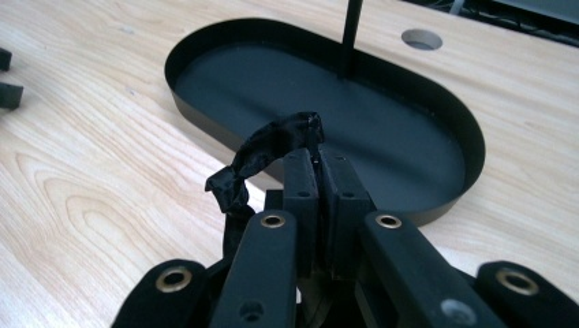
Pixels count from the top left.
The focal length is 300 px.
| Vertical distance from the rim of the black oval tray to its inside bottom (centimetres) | 2.6 cm |
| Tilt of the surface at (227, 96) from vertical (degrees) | 89 deg |
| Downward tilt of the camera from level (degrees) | 53 deg |
